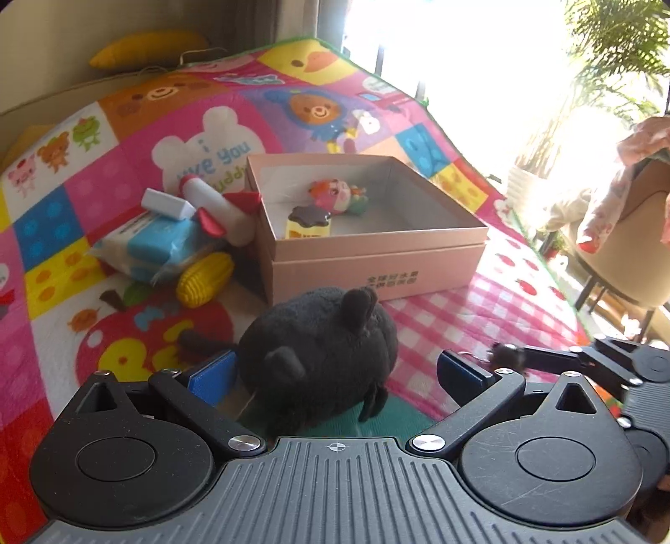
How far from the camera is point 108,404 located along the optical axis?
7.5 cm

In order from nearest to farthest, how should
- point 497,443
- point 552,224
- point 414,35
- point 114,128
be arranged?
point 497,443 → point 114,128 → point 552,224 → point 414,35

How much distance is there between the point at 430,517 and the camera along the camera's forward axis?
39 millimetres

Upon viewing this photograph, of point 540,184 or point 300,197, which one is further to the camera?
point 540,184

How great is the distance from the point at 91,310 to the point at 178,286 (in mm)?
95

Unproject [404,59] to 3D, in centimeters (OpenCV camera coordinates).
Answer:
(64.3, -203.6, 237.1)

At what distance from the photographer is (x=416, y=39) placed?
6.952ft

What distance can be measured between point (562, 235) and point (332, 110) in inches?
36.53

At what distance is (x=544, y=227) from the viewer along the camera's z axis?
0.944m

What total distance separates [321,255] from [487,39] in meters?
2.247

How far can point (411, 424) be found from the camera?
17.8 cm

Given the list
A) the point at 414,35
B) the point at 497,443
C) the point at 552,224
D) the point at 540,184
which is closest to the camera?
the point at 497,443

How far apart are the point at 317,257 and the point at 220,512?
18.3 centimetres

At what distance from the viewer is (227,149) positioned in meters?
0.379

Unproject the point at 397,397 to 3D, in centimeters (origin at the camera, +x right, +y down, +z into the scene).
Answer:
(4.1, 8.0, 19.4)

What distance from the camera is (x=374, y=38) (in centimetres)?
250.2

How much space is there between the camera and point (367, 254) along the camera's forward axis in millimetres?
227

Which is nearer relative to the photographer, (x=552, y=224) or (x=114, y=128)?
(x=114, y=128)

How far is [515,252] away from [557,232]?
79.1cm

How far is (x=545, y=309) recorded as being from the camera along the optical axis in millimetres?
286

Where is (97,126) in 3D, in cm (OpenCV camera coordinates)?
(-33.8, -21.3, 30.9)

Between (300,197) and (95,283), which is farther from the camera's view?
(300,197)

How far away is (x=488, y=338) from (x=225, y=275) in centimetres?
22.6
